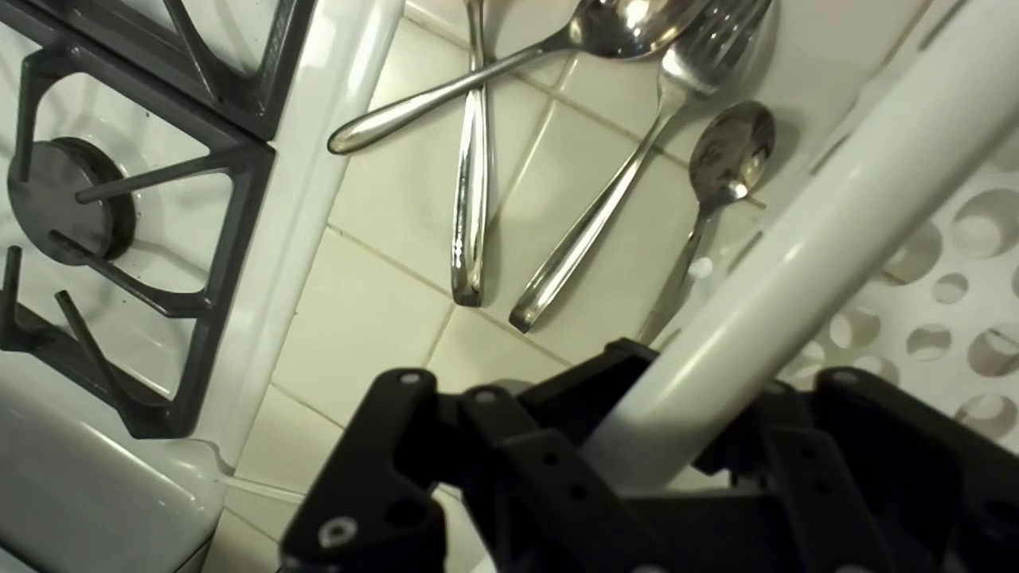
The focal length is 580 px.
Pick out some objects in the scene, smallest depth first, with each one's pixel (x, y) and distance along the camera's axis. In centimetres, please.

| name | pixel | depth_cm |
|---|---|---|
| metal fork | [707, 53] | 23.1 |
| metal spoon | [732, 154] | 23.2 |
| metal spoon | [604, 29] | 23.4 |
| white perforated plastic basket | [939, 322] | 23.9 |
| metal spoon | [470, 222] | 28.7 |
| white gas stove | [173, 181] | 37.0 |

